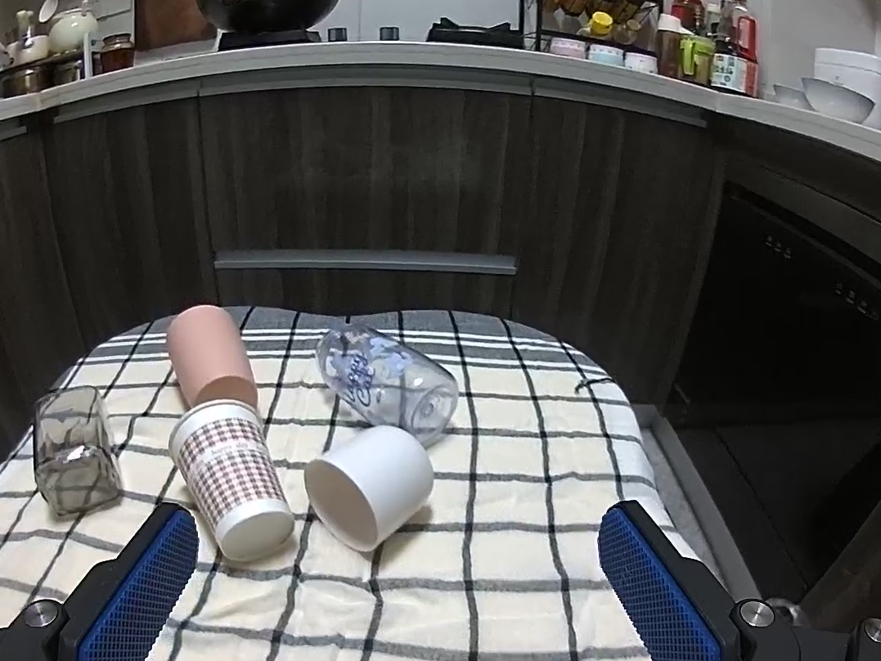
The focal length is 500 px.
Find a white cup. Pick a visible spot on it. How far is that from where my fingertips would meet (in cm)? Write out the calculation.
Where the fingertips would meet: at (401, 504), depth ≈ 12.9 cm
White cup: at (370, 483), depth ≈ 28.9 cm
Forward = object depth - fingertip depth = 28.9 - 12.9 = 16.0 cm
Right of the fingertips ≈ -1.7 cm
Down from the fingertips ≈ 3.3 cm
Distance = √(forward² + right² + down²) = √(16.0² + (-1.7)² + 3.3²) = 16.4 cm
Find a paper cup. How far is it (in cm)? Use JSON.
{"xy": [219, 451], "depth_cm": 30.7}
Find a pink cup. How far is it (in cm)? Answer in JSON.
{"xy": [210, 361], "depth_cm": 40.2}
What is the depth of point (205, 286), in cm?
97.7
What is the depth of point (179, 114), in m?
0.79
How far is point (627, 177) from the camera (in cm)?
83.6
